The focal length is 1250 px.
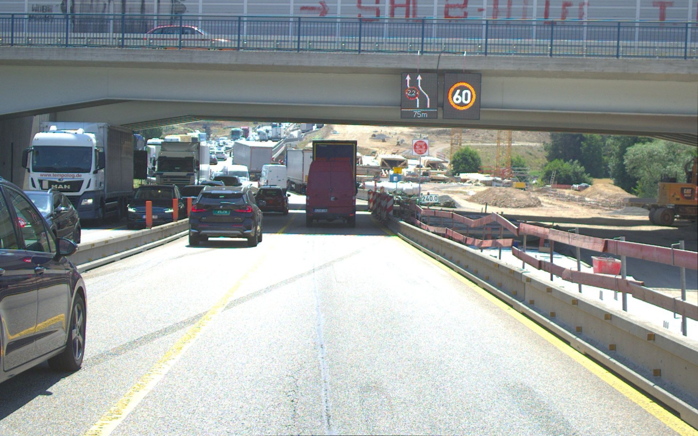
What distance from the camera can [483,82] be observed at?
146ft

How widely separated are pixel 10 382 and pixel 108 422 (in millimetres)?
691

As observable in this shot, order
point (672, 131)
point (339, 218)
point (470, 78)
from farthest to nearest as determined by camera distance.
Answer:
point (672, 131), point (339, 218), point (470, 78)

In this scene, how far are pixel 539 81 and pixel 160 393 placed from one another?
37.8m

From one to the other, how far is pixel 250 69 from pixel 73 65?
737 centimetres

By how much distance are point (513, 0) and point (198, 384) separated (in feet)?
163

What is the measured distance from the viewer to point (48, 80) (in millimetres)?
50150

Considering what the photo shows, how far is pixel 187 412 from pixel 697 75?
37958 millimetres

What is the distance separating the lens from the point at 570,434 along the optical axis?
8050mm

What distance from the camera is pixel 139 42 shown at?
50844 millimetres

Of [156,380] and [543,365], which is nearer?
[156,380]

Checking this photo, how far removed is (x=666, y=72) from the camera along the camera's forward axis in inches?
1702

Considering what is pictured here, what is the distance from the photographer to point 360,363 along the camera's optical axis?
36.4 feet

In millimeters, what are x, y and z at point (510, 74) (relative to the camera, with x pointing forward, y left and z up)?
(45481, -5970, 5056)

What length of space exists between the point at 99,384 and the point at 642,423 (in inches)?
165

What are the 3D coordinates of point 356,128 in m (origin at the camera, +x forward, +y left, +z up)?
(71.35, -0.55, 4.87)

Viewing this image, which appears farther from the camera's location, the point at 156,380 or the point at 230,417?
the point at 156,380

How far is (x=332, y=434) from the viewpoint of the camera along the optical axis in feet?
26.2

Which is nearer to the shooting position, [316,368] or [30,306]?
[30,306]

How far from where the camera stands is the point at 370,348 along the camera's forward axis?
12140mm

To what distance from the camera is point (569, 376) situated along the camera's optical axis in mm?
10538

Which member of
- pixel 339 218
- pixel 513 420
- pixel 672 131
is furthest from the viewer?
pixel 672 131

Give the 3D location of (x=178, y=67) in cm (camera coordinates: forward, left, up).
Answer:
(4852, 654, 564)
